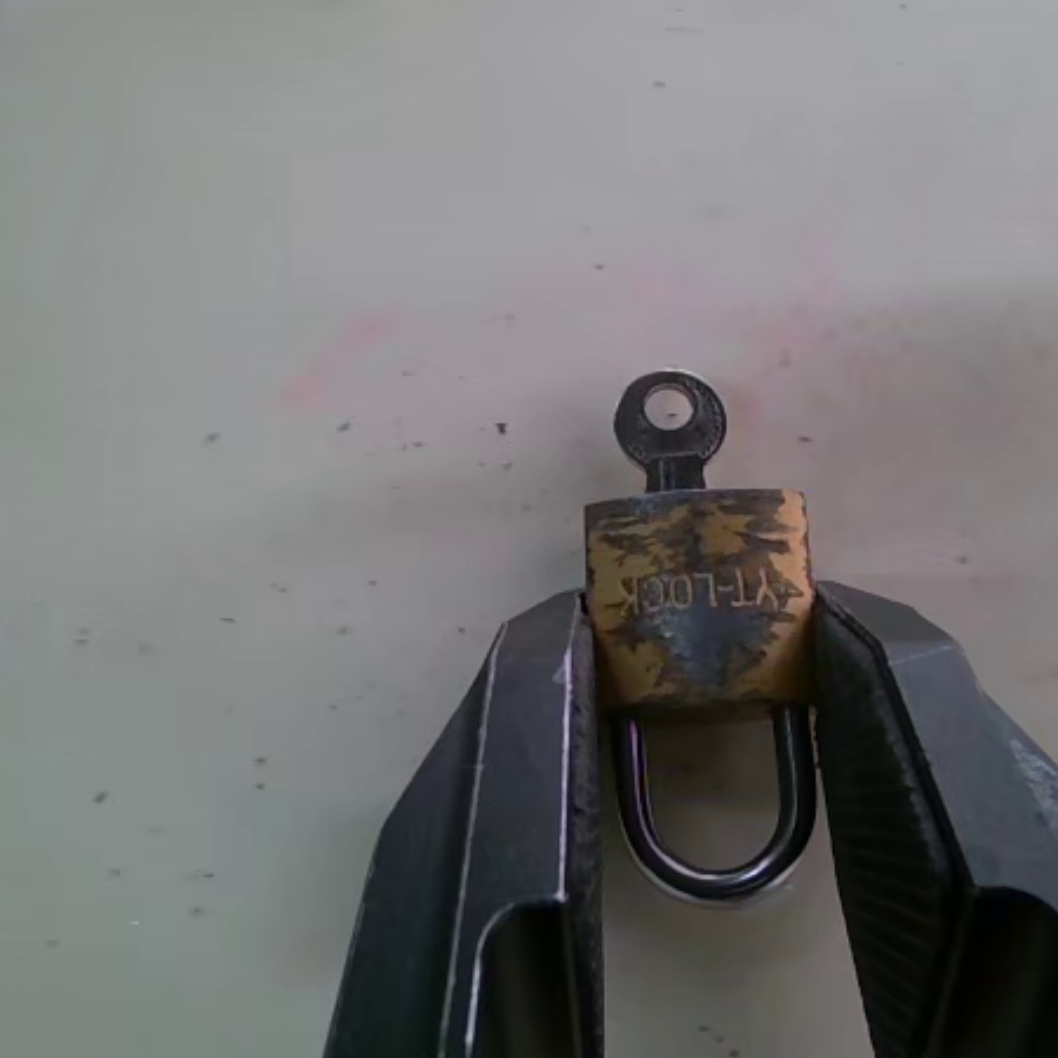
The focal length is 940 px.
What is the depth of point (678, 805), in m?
0.101
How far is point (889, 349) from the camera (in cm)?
12.2
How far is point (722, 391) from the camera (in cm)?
12.1
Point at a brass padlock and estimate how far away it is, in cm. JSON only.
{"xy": [699, 603], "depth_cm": 9.3}
